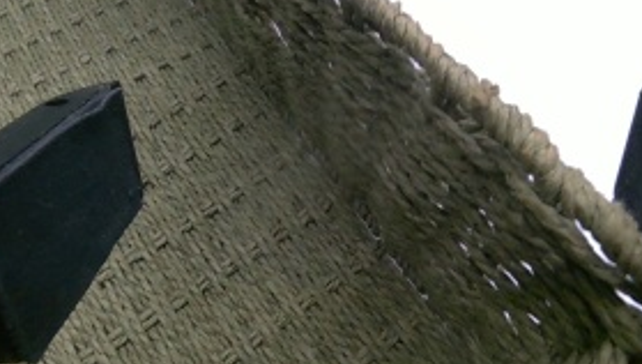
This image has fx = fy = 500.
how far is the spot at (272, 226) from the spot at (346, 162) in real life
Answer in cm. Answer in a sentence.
The Euclidean distance from the spot at (346, 162) to the spot at (272, 226) measures 4.3 cm.
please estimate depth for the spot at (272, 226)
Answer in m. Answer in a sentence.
The spot at (272, 226) appears at a camera distance of 0.205 m.
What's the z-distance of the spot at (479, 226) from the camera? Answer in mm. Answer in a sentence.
The spot at (479, 226) has a depth from the camera of 115 mm.
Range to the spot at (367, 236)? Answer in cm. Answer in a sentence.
Looking through the camera, the spot at (367, 236) is about 20.3 cm away.
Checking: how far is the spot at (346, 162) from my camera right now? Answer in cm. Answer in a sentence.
Seen from the camera, the spot at (346, 162) lies at a depth of 18.4 cm.
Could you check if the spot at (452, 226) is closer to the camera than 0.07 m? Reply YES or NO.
NO
